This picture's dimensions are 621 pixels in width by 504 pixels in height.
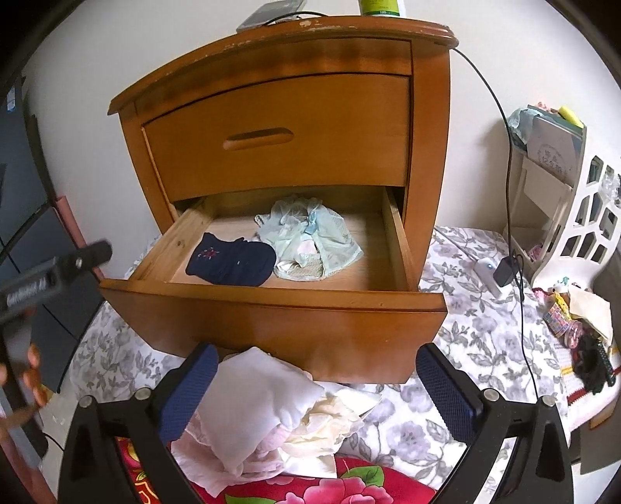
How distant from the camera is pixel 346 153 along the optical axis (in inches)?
10.57

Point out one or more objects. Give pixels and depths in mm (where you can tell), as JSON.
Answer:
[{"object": "grey floral sheet", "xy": [484, 349], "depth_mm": 371}, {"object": "wooden nightstand", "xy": [294, 128], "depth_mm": 253}, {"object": "pale green garment", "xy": [310, 240], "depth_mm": 352}, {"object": "red flowered cloth", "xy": [330, 488]}, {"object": "dark blue sock", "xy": [230, 261], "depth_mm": 338}]

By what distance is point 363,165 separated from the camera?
0.277 meters

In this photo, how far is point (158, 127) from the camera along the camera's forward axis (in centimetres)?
25.1

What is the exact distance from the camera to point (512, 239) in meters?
0.582

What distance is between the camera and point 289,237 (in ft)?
1.146

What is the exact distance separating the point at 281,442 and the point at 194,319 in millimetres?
141

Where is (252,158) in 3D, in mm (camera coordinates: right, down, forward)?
(-83, -154, 287)

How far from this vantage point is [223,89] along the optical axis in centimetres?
21.6

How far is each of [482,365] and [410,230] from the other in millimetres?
303

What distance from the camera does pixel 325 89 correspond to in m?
0.213

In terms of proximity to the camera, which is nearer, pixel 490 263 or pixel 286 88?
pixel 286 88

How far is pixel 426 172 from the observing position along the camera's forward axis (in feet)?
0.848

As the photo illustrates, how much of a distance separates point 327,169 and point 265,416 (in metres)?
0.284

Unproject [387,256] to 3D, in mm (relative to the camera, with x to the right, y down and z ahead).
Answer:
(107, -24, 341)

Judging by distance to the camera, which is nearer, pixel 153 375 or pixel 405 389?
pixel 405 389

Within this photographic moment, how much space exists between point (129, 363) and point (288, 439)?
48.3 cm

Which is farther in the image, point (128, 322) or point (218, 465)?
point (128, 322)
